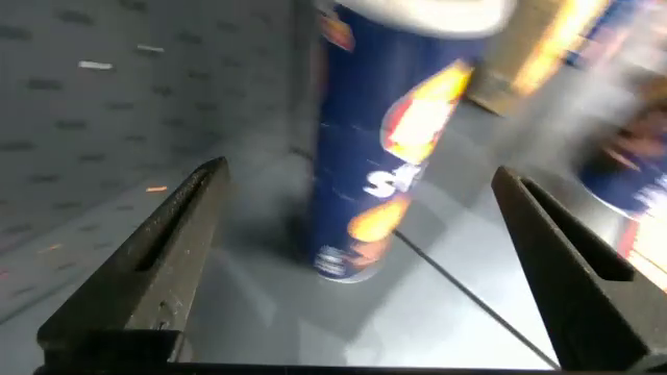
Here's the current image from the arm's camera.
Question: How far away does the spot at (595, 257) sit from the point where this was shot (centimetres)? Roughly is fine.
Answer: 8

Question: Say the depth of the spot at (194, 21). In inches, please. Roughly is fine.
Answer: 8

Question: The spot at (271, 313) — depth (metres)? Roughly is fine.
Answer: 0.23

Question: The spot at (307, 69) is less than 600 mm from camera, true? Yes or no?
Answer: yes

